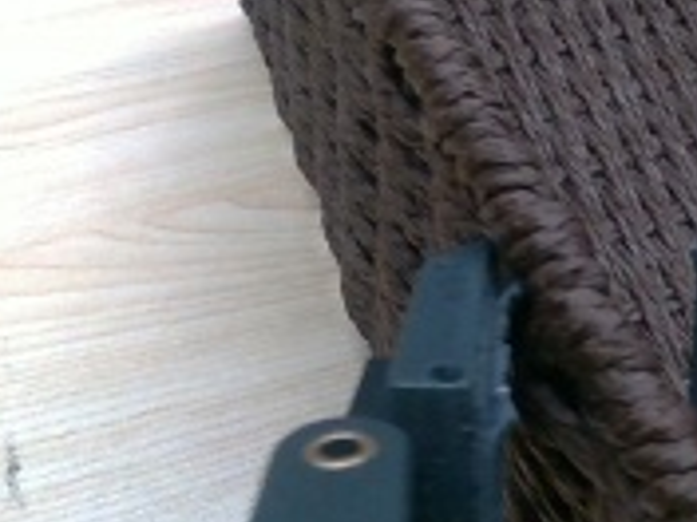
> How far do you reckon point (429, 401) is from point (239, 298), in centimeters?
Straight line: 16.6 centimeters.
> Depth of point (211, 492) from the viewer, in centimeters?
Looks like 20.5 centimeters.
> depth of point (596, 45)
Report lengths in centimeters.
28.1 centimeters, roughly.
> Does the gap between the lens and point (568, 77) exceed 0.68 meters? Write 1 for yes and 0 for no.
0
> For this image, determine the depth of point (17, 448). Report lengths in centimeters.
The camera is 21.6 centimeters from point (17, 448).
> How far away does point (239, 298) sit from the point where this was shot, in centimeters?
Around 23.7 centimeters.
